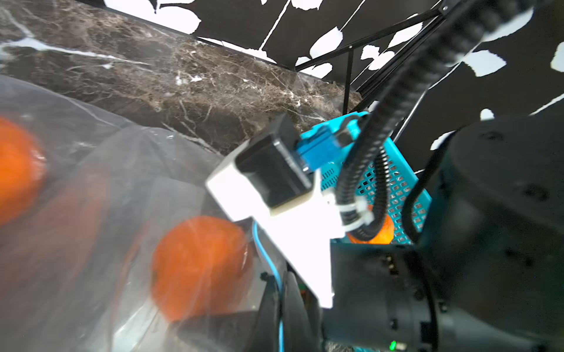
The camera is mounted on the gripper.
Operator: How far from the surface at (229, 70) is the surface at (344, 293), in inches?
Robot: 14.1 in
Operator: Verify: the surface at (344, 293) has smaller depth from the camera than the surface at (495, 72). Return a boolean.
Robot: true
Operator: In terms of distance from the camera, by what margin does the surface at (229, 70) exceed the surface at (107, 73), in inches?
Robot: 4.9 in
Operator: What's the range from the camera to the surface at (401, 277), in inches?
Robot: 4.3 in
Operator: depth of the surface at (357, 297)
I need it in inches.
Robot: 4.4 in
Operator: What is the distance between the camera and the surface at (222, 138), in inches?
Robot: 11.2 in
